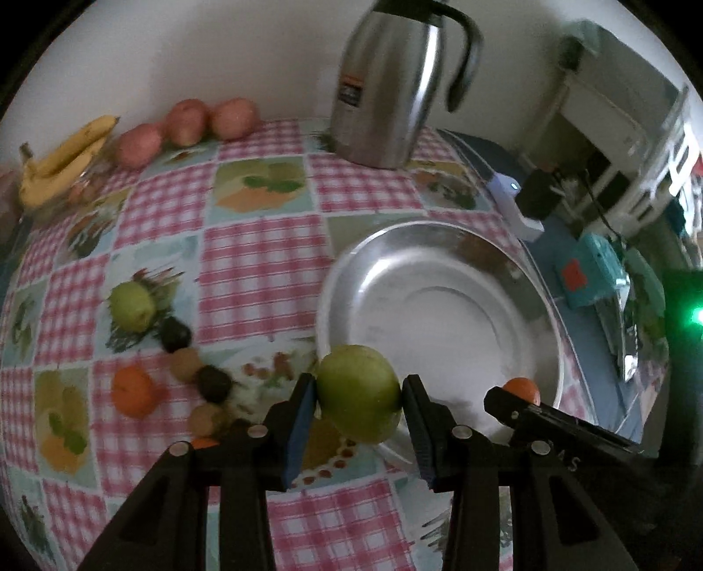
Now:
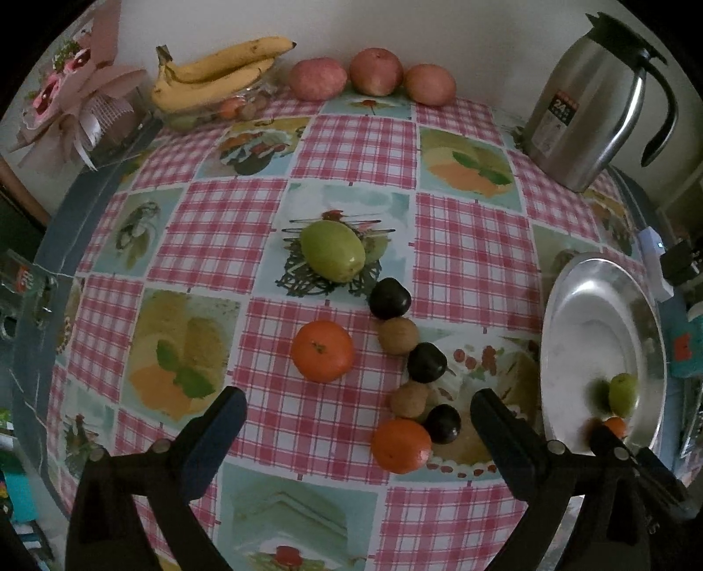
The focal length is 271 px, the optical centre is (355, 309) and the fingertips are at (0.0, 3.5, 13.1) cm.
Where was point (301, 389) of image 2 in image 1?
[134, 429]
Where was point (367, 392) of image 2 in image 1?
[178, 421]
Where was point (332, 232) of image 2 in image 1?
[124, 292]
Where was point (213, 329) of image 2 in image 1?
[76, 394]
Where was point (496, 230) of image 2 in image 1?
[283, 238]
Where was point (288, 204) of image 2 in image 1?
[110, 274]
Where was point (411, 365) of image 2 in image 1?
[202, 389]
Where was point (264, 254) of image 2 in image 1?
[97, 323]
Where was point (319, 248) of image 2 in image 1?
[118, 308]
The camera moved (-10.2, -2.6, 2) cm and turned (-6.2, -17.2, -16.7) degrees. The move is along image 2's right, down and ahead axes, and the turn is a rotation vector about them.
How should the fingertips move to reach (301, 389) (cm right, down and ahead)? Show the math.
Same point in image 1: (134, 429)
Lens distortion: too large to triangulate
Depth ~ 17.7 cm
Right of the camera ~ -3.8 cm
Down from the camera ~ 5.5 cm
From the fingertips = (right, down, depth) - fingertips = (-3.8, 5.5, 17.7) - (0.0, 3.5, 13.1) = (-3.8, 2.0, 4.6) cm
Would closing now pinch that exact spot? no
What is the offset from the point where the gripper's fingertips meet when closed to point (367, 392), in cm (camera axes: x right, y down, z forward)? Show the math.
Same point in image 1: (178, 421)
Lens distortion: too large to triangulate
Depth ~ 17.8 cm
Right of the camera ~ 0.8 cm
Down from the camera ~ 5.7 cm
From the fingertips = (right, down, depth) - fingertips = (0.8, 5.7, 17.8) - (0.0, 3.5, 13.1) = (0.8, 2.2, 4.7) cm
Would closing now pinch that exact spot? no
